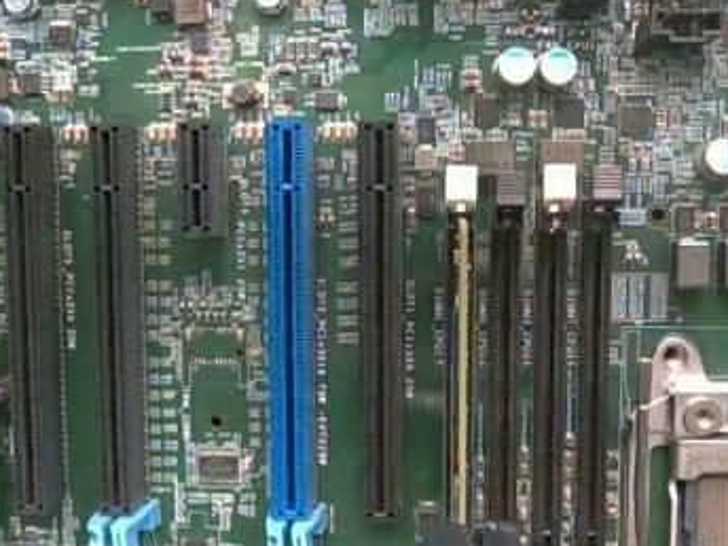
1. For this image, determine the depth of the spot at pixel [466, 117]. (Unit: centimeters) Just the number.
19.1
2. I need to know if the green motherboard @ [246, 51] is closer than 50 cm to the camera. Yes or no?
Yes.
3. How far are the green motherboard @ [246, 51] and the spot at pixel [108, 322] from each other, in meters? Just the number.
0.071
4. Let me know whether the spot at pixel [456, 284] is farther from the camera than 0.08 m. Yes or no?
Yes.
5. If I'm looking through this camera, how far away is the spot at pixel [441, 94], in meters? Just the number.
0.191
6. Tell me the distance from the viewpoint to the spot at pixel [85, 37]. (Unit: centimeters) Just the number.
20.0
